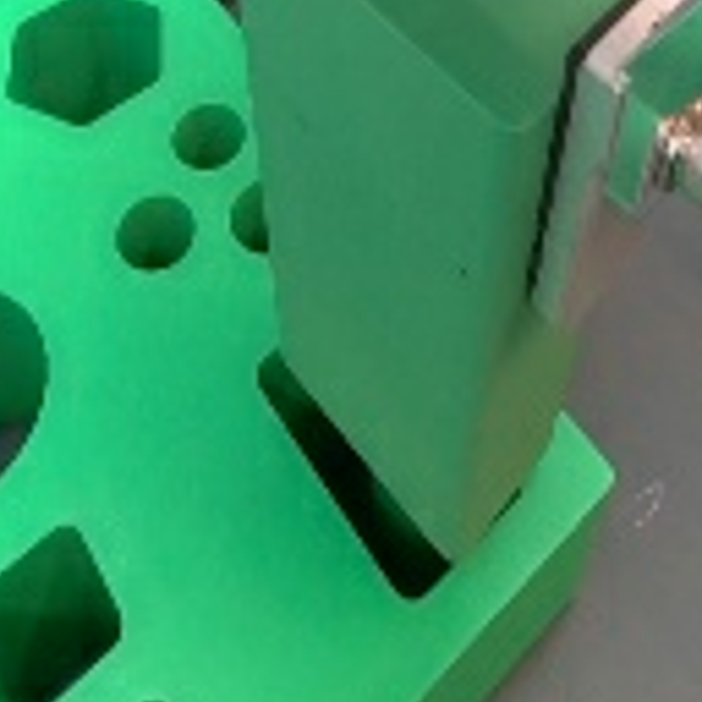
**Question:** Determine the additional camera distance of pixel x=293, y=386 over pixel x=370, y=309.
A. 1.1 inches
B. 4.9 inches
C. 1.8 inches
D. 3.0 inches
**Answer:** D

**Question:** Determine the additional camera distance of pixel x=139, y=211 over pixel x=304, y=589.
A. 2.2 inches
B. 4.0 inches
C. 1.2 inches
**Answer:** A

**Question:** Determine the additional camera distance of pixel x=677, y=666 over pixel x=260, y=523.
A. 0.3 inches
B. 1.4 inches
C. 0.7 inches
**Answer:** B

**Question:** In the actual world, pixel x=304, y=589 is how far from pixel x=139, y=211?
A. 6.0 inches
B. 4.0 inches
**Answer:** B

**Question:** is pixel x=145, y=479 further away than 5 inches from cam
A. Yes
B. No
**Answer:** A

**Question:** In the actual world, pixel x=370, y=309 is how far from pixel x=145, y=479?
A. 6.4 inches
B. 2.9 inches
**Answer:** B

